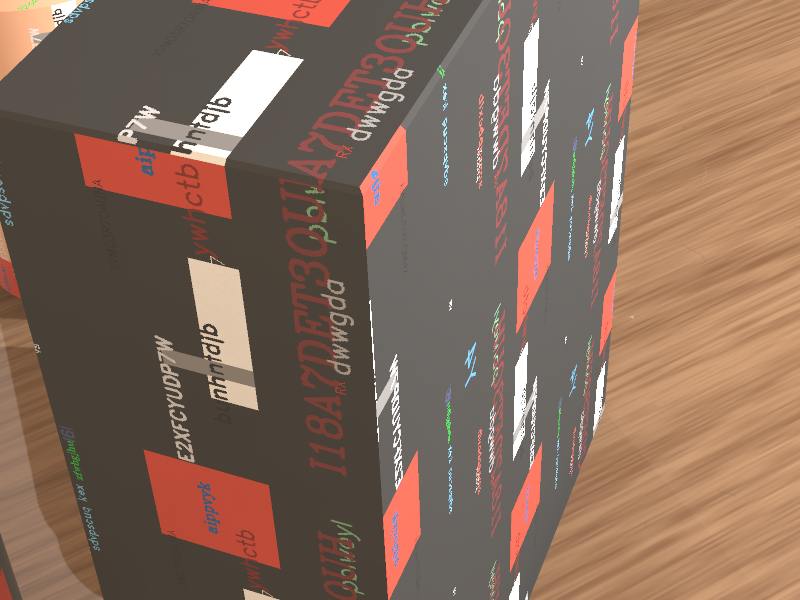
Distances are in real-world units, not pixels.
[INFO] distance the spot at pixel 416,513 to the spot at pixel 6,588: 4.0 inches.
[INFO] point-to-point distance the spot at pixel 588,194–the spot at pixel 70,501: 7.2 inches.
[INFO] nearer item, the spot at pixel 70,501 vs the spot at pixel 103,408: The spot at pixel 103,408.
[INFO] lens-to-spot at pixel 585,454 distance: 17.2 inches.
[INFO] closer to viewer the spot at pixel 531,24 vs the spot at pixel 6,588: The spot at pixel 531,24.
